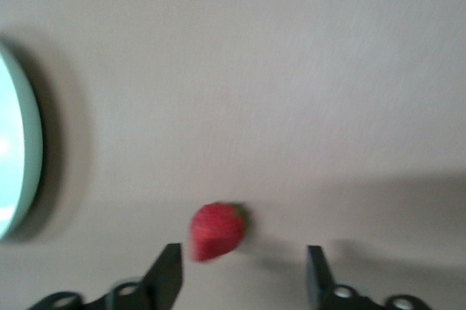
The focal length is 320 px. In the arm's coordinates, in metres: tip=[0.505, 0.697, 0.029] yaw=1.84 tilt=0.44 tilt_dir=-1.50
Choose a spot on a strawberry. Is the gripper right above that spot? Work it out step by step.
Strawberry: pixel (218, 226)
Where the gripper would land: (273, 239)
Offset right in the picture ≈ -0.024 m
Offset up in the picture ≈ 0.012 m
Picture right, in the arm's axes = (cos(yaw), sin(yaw)) = (cos(1.84), sin(1.84)) = (-0.266, 0.964)
Picture up, in the arm's axes = (-sin(yaw), cos(yaw)) = (-0.964, -0.266)
Move = offset right * picture right + offset up * picture up = -0.024 * (-0.266, 0.964) + 0.012 * (-0.964, -0.266) = (-0.005, -0.026) m
Goal = tip + move = (0.505, 0.697) + (-0.005, -0.026) = (0.500, 0.671) m
Distance to move = sqrt((-0.005)^2 + (-0.026)^2) = 0.026 m
Lined up (within 0.02 m)? 0.026 >= 0.02, so no
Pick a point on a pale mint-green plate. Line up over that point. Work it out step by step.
Pale mint-green plate: pixel (21, 130)
Where the gripper would land: (273, 239)
Offset right in the picture ≈ -0.203 m
Offset up in the picture ≈ 0.069 m
Picture right, in the arm's axes = (cos(yaw), sin(yaw)) = (cos(1.84), sin(1.84)) = (-0.266, 0.964)
Picture up, in the arm's axes = (-sin(yaw), cos(yaw)) = (-0.964, -0.266)
Move = offset right * picture right + offset up * picture up = -0.203 * (-0.266, 0.964) + 0.069 * (-0.964, -0.266) = (-0.013, -0.214) m
Goal = tip + move = (0.505, 0.697) + (-0.013, -0.214) = (0.492, 0.483) m
Distance to move = sqrt((-0.013)^2 + (-0.214)^2) = 0.214 m
Lined up before moving (within 0.02 m)? 0.214 >= 0.02, so no
